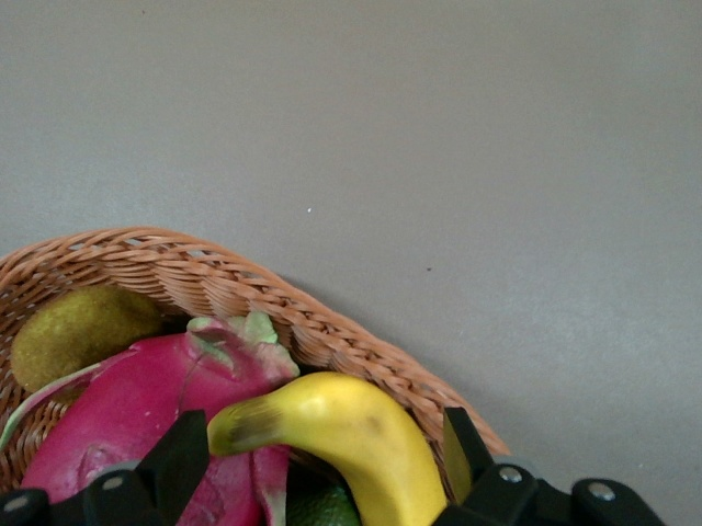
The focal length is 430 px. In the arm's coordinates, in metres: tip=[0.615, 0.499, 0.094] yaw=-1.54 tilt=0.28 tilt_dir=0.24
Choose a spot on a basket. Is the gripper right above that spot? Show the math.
Basket: pixel (218, 275)
Where the gripper would land: (328, 415)
Gap right in the image ≈ -0.055 m
Gap up in the image ≈ 0.062 m
Image right, in the arm's axes = (cos(yaw), sin(yaw)) = (cos(-1.54), sin(-1.54)) = (0.031, -1.000)
Image up, in the arm's axes = (-sin(yaw), cos(yaw)) = (1.000, 0.031)
Move = gap right × image right + gap up × image up = -0.055 × (0.031, -1.000) + 0.062 × (1.000, 0.031) = (0.060, 0.057) m
New position = tip + move = (0.615, 0.499) + (0.060, 0.057) = (0.675, 0.556) m
Distance to move = √(0.060² + 0.057²) = 0.083 m
Lined up (within 0.02 m)? 0.083 ≥ 0.02, so no
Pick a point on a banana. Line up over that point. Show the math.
Banana: pixel (339, 438)
Where the gripper would land: (328, 415)
Gap right in the image ≈ 0.004 m
Gap up in the image ≈ -0.010 m
Image right, in the arm's axes = (cos(yaw), sin(yaw)) = (cos(-1.54), sin(-1.54)) = (0.031, -1.000)
Image up, in the arm's axes = (-sin(yaw), cos(yaw)) = (1.000, 0.031)
Move = gap right × image right + gap up × image up = 0.004 × (0.031, -1.000) + (-0.010) × (1.000, 0.031) = (-0.010, -0.004) m
New position = tip + move = (0.615, 0.499) + (-0.010, -0.004) = (0.605, 0.495) m
Distance to move = √((-0.010)² + (-0.004)²) = 0.011 m
Lined up already (within 0.02 m)? 0.011 < 0.02, so yes
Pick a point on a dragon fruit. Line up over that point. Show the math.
Dragon fruit: pixel (121, 407)
Where the gripper would land: (328, 415)
Gap right in the image ≈ -0.080 m
Gap up in the image ≈ 0.006 m
Image right, in the arm's axes = (cos(yaw), sin(yaw)) = (cos(-1.54), sin(-1.54)) = (0.031, -1.000)
Image up, in the arm's axes = (-sin(yaw), cos(yaw)) = (1.000, 0.031)
Move = gap right × image right + gap up × image up = -0.080 × (0.031, -1.000) + 0.006 × (1.000, 0.031) = (0.004, 0.080) m
New position = tip + move = (0.615, 0.499) + (0.004, 0.080) = (0.619, 0.579) m
Distance to move = √(0.004² + 0.080²) = 0.080 m
Lined up already (within 0.02 m)? 0.080 ≥ 0.02, so no
